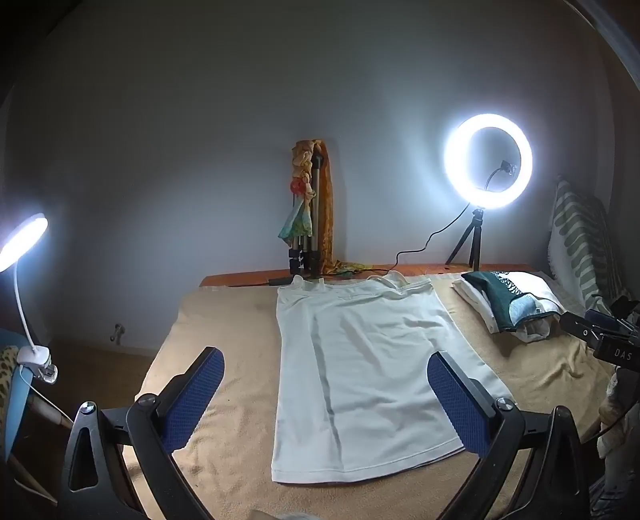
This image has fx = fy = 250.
Which is closer to where the photo was taken from, point column 467, row 435 or point column 487, row 348?
point column 467, row 435
Checking: how far is the tan blanket at column 224, row 320 from my camera right now? Use inches.
around 18.4 in
What distance separates point column 445, row 320 from the camera? Use inches.
around 17.9 in
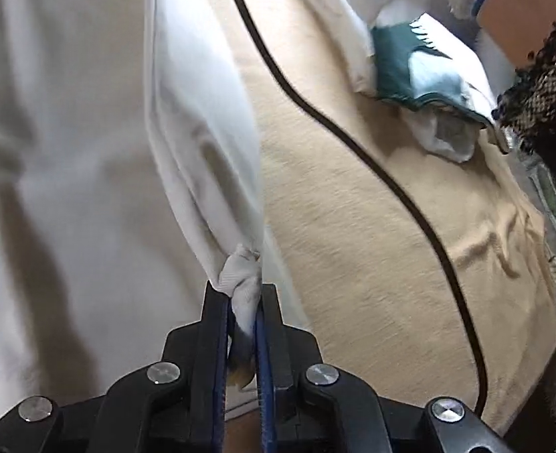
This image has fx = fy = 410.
Which is closer to where the photo was taken from, the tan blanket at column 369, row 229 or point column 148, row 169?
point column 148, row 169
Checking: how far is point column 429, row 210 from my camera right now? Use inches.
around 12.8 in
What distance separates point column 19, row 92 from the camera? Use inches.
around 5.7 in
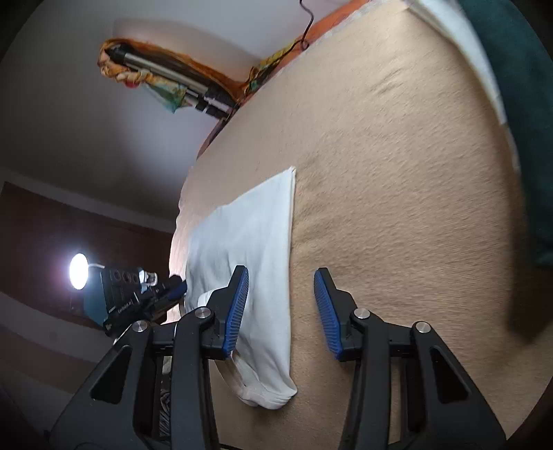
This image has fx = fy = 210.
Which is closer to where the photo was taken from, point column 248, row 251 or the blanket at column 397, row 173?
the blanket at column 397, row 173
Checking: how far is point column 255, row 268 from my camera right now? Use inches.
around 6.3 in
What distance separates point column 363, row 134 from the camera? Use inches.
around 4.8 in
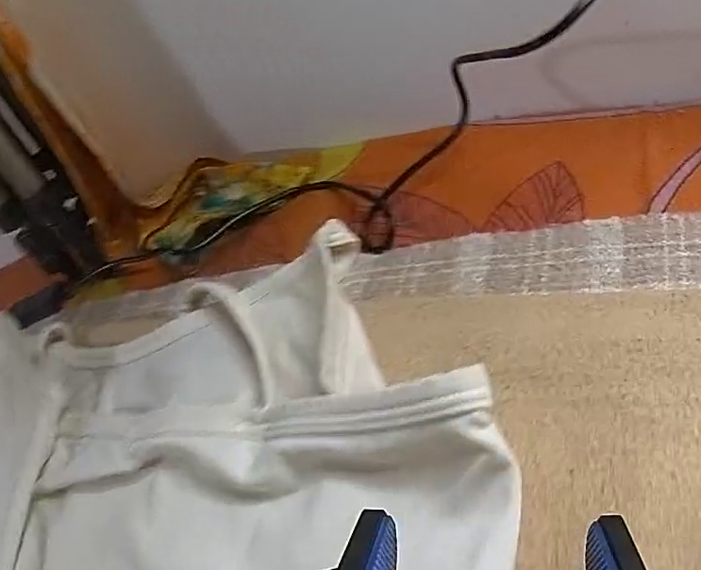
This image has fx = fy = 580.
Which is closer to where the photo was taken from, point column 521, row 79 or point column 299, row 374?
point column 299, row 374
Checking: how far is point column 63, row 3 from my camera right now? Use inches.
around 10.3 in
What distance separates point column 113, row 569 from the camera? Use inches.
around 7.4 in
